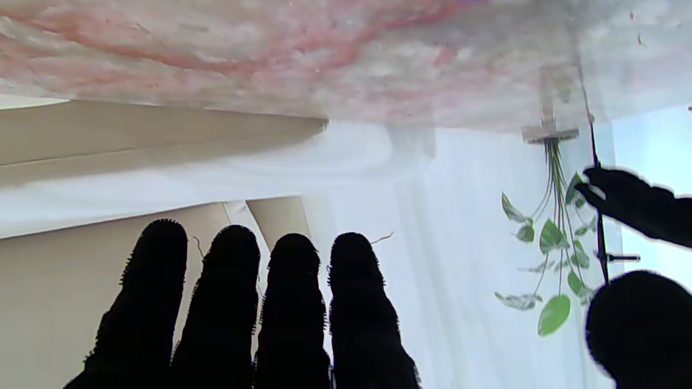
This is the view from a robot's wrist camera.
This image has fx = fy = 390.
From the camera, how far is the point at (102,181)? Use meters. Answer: 0.402 meters.
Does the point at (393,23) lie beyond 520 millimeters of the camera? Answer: No.
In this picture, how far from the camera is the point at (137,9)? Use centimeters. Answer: 26.0 centimeters.
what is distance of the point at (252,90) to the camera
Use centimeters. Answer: 44.6 centimeters.
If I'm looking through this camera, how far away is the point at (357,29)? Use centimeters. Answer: 33.3 centimeters.
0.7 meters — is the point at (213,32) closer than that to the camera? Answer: Yes.
